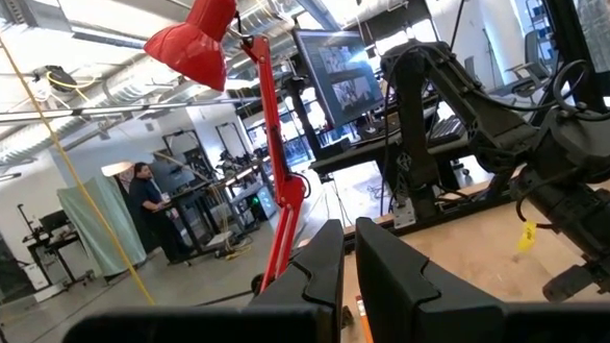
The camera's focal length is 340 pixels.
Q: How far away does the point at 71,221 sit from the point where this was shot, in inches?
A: 198.4 in
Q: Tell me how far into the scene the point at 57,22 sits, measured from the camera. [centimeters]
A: 278.9 cm
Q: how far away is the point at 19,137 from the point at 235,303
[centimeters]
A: 452.2 cm
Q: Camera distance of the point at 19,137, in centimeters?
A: 494.8 cm
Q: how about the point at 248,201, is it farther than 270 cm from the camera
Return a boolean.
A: True
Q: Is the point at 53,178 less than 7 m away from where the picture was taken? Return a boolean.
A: True
